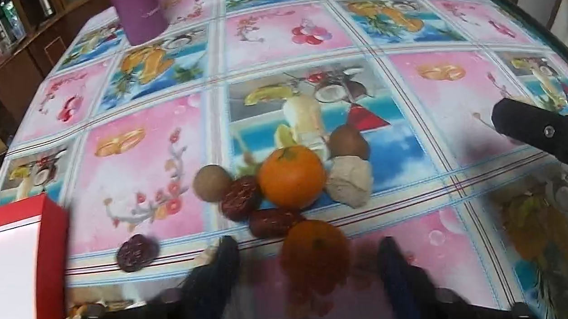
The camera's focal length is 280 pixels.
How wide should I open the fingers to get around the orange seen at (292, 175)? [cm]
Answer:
3.3 centimeters
